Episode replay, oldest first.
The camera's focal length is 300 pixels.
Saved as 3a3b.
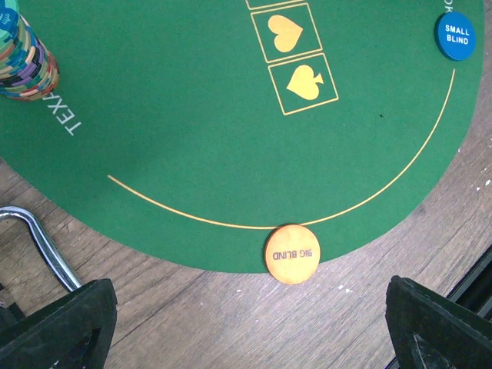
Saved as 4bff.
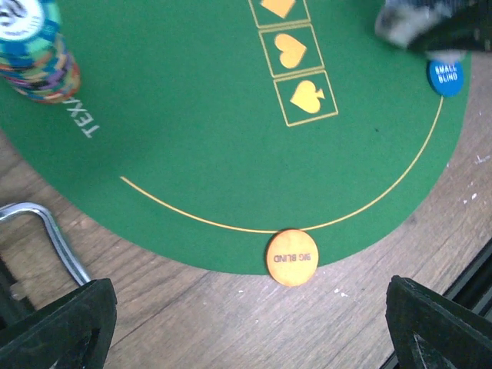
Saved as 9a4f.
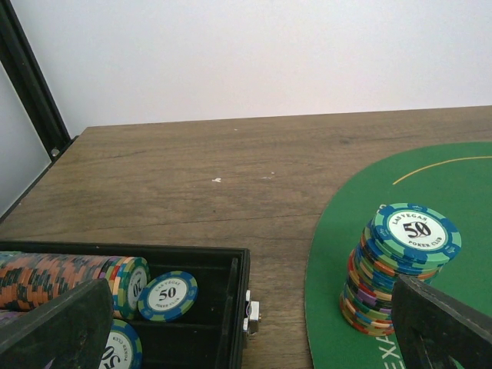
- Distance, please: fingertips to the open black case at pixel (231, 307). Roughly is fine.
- 8 centimeters
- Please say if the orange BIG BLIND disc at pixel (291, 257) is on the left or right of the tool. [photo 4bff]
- right
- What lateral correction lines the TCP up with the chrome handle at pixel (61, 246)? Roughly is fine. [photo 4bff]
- 13 centimeters left
